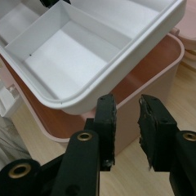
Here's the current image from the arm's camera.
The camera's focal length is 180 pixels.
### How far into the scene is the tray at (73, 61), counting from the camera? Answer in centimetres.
18.4

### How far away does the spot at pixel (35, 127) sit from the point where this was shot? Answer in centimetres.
30.1

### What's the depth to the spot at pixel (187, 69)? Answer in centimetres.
30.6

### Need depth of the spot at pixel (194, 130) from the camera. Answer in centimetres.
24.6

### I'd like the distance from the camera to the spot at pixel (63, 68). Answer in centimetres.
18.4

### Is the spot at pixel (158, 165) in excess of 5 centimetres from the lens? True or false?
true

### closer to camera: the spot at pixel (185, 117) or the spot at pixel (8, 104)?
spot at pixel (8, 104)

